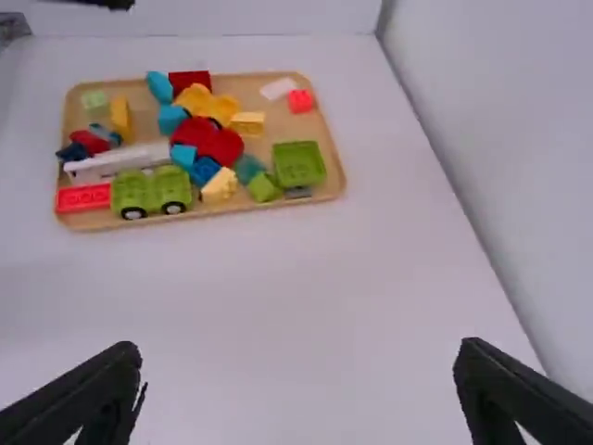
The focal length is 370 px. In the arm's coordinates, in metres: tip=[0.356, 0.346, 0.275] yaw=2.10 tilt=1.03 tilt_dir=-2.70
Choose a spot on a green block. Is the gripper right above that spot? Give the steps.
Green block: pixel (299, 166)
Where the gripper would land: (257, 434)
Gap right in the picture ≈ 0.037 m
Gap up in the picture ≈ 0.309 m
Picture right, in the arm's axes = (cos(yaw), sin(yaw)) = (cos(2.10), sin(2.10)) = (-0.505, 0.863)
Picture up, in the arm's axes = (-sin(yaw), cos(yaw)) = (-0.863, -0.505)
Move = gap right * picture right + gap up * picture up = 0.037 * (-0.505, 0.863) + 0.309 * (-0.863, -0.505) = (-0.285, -0.124) m
New position = tip + move = (0.356, 0.346) + (-0.285, -0.124) = (0.071, 0.222) m
Length of the move = sqrt((-0.285)^2 + (-0.124)^2) = 0.311 m
Lined up (within 0.02 m)? 0.311 >= 0.02, so no
